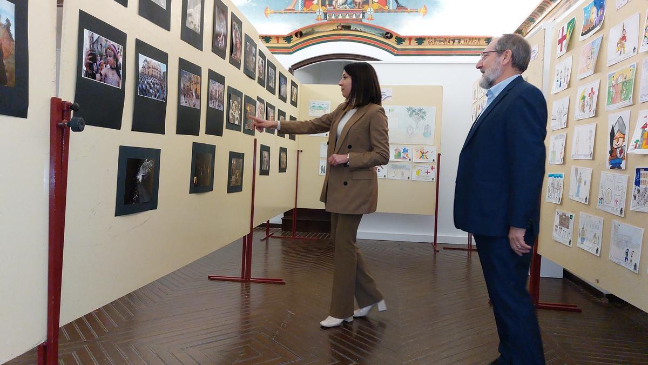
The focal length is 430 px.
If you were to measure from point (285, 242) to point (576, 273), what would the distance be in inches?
167

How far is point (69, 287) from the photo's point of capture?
1652mm

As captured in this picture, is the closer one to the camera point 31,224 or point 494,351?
point 31,224

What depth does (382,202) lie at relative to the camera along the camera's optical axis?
6742 mm

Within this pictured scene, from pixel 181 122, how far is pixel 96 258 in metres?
0.93

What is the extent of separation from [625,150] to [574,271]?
998 millimetres

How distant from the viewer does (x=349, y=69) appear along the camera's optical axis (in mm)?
2971

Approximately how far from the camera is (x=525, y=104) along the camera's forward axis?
79.5 inches

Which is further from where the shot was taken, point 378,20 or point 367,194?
point 378,20

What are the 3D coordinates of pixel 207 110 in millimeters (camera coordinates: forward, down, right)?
(2814, -469, -755)

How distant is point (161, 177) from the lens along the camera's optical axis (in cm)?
226

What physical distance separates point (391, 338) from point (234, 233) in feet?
4.87

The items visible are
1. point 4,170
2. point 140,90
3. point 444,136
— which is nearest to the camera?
point 4,170

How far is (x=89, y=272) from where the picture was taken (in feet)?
5.78

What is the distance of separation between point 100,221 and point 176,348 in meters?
1.14

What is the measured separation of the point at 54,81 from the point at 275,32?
7.18 m

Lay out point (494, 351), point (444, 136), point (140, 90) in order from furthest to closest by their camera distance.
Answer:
1. point (444, 136)
2. point (494, 351)
3. point (140, 90)

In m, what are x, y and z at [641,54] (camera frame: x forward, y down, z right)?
(2.31, -0.68, 1.69)

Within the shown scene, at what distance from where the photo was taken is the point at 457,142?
7.33 meters

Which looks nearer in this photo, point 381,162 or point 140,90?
point 140,90

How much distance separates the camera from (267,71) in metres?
4.30

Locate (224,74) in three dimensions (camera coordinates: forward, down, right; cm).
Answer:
(306, -76, -70)

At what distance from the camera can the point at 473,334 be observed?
3.09m
